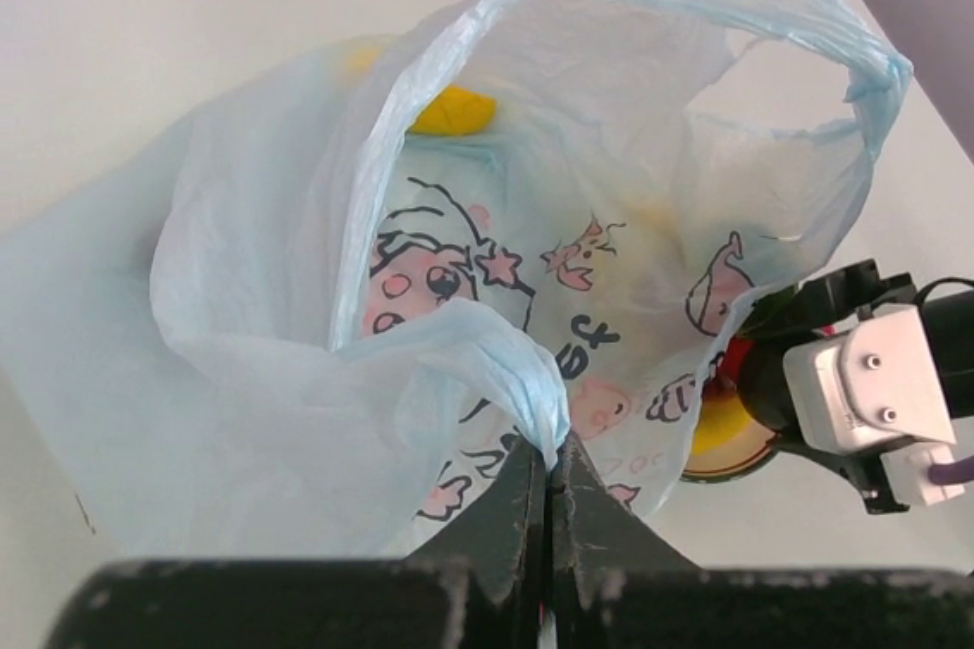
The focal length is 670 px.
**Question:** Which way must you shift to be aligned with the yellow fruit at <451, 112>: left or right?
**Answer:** Should be left.

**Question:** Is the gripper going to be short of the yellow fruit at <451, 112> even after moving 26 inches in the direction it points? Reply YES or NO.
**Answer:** NO.

